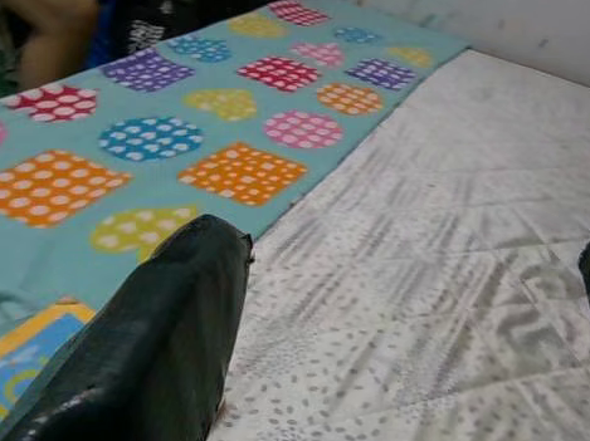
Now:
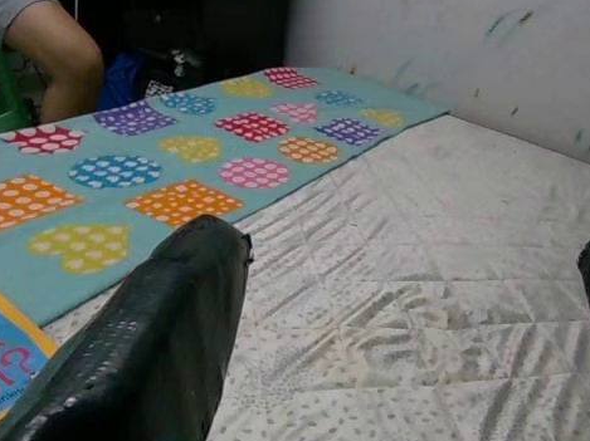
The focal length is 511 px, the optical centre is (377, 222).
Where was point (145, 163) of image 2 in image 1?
[181, 126]
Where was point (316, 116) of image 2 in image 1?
[342, 57]
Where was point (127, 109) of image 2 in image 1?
[135, 59]
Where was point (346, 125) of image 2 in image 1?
[377, 66]
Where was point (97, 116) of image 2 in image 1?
[104, 69]
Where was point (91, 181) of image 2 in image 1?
[128, 153]
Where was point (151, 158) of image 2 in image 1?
[185, 119]
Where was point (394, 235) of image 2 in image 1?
[475, 194]
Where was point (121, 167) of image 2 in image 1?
[155, 133]
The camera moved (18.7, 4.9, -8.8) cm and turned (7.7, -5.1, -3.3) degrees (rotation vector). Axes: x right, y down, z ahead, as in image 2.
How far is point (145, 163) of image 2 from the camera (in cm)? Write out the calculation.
Match in image 1: (181, 126)
Lens distortion: small
Corrected for the turn = (181, 126) rotated by (-7.7, 5.1, 3.3) degrees = (238, 188)
Shift in x = 238 - 145 = 93 px
Pixels from centre = 238 - 377 = -139 px
Depth = (focal length * move right - pixels from centre * move ahead) / shift = (511 * 18.7 - (-139) * (-8.8)) / 93 = (9555.7 - 1223.2) / 93 = 8332.5 / 93 = 89.6 cm
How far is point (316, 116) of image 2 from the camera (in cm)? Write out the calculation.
Match in image 1: (342, 57)
Lens distortion: small
Corrected for the turn = (342, 57) rotated by (-7.7, 5.1, 3.3) degrees = (395, 130)
Shift in x = 395 - 316 = 79 px
Pixels from centre = 395 - 377 = 18 px
Depth = (focal length * move right - pixels from centre * move ahead) / shift = (511 * 18.7 - 18 * (-8.8)) / 79 = (9555.7 - (-158.4)) / 79 = 9714.1 / 79 = 123.0 cm
